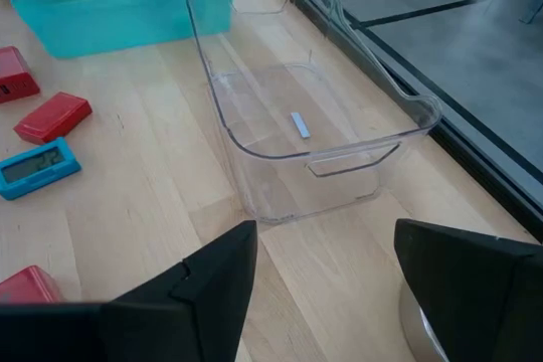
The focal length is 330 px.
The lateral shift required before the jaws line up with the blue clock seen at (24, 172) is 25.7 centimeters to the left.
The approach-axis offset between the TCP and the red plug block seen at (6, 81) is 25.8 centimeters.
Relative to the jaws, the side-to-side position of the red plug block seen at (6, 81) is 31.9 centimeters to the left.
